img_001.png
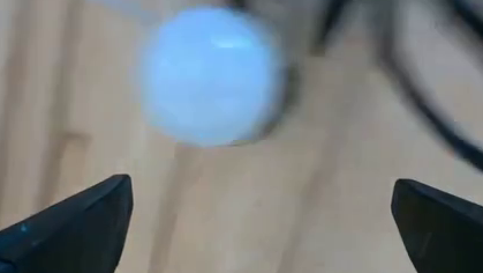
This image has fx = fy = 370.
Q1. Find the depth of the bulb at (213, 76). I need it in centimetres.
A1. 15 cm

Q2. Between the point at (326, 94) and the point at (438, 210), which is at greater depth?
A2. the point at (326, 94)

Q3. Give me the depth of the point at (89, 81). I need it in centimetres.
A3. 30 cm

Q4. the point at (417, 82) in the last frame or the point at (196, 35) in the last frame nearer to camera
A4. the point at (196, 35) in the last frame

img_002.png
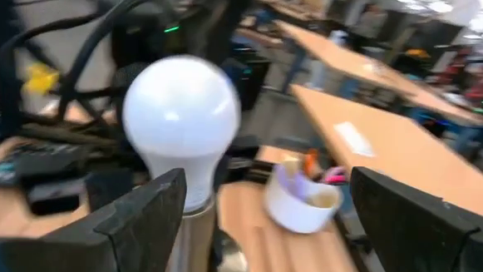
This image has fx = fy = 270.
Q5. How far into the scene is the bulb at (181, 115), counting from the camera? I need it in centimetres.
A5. 12 cm

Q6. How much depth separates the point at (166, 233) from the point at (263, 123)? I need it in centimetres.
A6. 265 cm

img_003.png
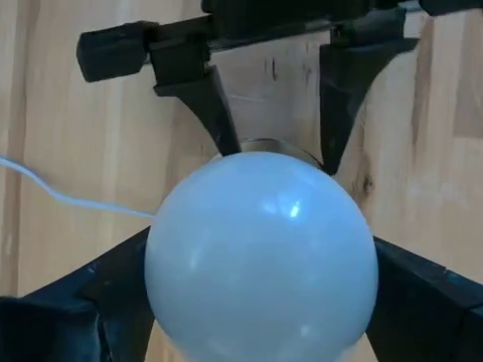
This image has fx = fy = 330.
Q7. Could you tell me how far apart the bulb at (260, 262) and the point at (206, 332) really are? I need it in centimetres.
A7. 2 cm

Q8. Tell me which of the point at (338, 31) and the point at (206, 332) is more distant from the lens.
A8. the point at (338, 31)

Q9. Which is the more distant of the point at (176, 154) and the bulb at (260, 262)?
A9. the point at (176, 154)

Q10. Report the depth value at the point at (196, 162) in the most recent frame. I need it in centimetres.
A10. 21 cm

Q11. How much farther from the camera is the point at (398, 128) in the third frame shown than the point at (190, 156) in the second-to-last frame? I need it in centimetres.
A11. 7 cm

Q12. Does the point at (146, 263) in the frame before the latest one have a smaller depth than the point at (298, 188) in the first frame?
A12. yes

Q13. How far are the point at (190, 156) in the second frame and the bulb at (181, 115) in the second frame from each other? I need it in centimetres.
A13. 2 cm

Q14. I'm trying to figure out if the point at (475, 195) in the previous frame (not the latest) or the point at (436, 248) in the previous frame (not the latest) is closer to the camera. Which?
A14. the point at (436, 248) in the previous frame (not the latest)

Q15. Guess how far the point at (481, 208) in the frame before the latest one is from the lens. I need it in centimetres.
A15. 81 cm

